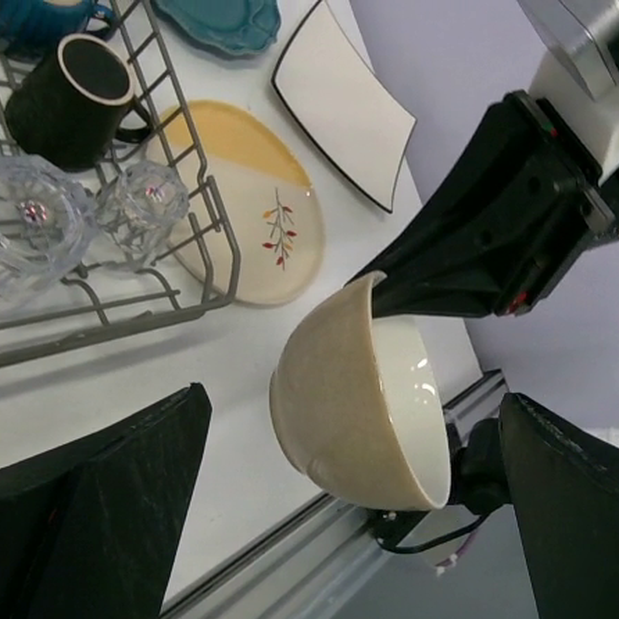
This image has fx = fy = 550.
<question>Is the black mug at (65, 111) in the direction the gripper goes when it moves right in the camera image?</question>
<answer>No</answer>
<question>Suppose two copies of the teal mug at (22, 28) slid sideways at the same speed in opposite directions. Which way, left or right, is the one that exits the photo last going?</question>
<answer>Right</answer>
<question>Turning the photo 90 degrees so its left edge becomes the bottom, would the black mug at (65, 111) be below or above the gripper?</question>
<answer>Below</answer>
